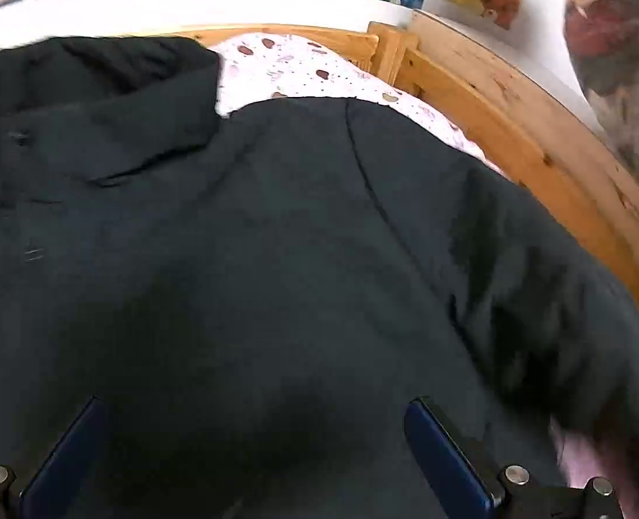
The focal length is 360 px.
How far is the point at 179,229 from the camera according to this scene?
17.0cm

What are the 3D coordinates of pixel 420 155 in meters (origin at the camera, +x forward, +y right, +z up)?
(0.238, 0.072, 0.073)

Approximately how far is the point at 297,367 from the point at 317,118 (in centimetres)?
17.5

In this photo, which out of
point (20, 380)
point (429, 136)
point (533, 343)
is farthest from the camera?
point (429, 136)

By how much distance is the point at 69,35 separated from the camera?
362 mm

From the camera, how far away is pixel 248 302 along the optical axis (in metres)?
0.152

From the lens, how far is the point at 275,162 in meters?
0.211

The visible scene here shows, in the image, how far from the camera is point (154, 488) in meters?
0.099

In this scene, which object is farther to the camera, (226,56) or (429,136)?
(226,56)

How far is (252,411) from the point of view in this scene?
0.416 ft

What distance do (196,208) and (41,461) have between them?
14.5 cm

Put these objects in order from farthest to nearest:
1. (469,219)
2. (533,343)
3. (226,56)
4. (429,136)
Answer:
(226,56) > (429,136) > (469,219) > (533,343)

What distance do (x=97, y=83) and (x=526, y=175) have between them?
19.30 inches

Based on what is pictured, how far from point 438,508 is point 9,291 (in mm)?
225

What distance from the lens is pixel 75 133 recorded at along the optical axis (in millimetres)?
183

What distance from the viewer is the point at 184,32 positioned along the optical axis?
16.23 inches

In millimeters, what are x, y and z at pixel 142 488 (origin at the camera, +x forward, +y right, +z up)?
(98, -61, -82)

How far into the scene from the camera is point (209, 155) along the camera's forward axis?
0.701 feet

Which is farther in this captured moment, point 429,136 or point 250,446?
point 429,136

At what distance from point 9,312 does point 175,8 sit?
0.517 metres

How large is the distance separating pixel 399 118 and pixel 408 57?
39.5 centimetres

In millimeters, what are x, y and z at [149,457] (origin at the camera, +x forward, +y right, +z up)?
(106, -61, -72)

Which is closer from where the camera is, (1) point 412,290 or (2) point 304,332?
(2) point 304,332
